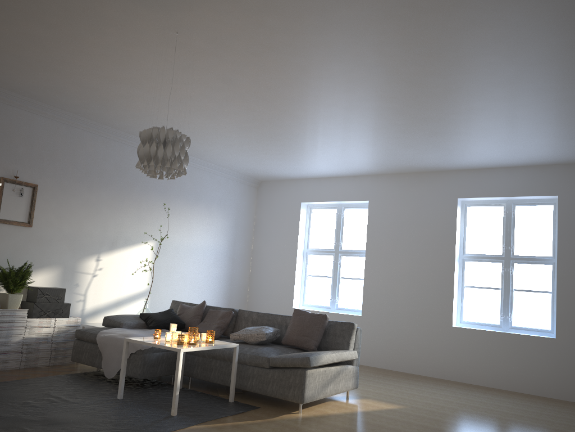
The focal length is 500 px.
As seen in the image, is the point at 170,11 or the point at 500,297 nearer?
the point at 170,11

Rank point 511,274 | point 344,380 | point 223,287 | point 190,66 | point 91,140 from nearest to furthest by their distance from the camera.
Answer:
1. point 190,66
2. point 344,380
3. point 91,140
4. point 511,274
5. point 223,287

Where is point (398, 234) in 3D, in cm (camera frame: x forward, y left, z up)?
(714, -159, -15)

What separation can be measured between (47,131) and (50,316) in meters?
2.02

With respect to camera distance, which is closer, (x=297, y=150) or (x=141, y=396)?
(x=141, y=396)

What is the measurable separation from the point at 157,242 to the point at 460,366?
4336 mm

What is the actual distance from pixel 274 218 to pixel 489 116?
14.3 ft

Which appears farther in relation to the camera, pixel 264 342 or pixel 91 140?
pixel 91 140

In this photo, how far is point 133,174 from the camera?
651 cm

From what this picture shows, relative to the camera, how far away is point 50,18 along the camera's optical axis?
11.6 ft

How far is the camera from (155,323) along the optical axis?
5.45 metres

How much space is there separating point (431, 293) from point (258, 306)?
2.93 m

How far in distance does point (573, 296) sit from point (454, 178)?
6.74 feet

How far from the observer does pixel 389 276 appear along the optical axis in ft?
23.4

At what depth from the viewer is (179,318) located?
5660mm

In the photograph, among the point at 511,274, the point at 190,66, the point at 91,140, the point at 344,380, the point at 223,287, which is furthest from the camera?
the point at 223,287

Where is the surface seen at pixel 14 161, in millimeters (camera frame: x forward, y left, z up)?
(5229, 2869, 658)

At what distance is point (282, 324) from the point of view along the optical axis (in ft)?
17.3

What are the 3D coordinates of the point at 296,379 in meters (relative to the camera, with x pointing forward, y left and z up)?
(4.18, -0.07, -1.30)

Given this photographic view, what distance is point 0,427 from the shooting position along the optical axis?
10.5 ft

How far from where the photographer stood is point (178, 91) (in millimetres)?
4732

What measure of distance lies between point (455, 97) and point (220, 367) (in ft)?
10.5

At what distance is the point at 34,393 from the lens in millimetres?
4123
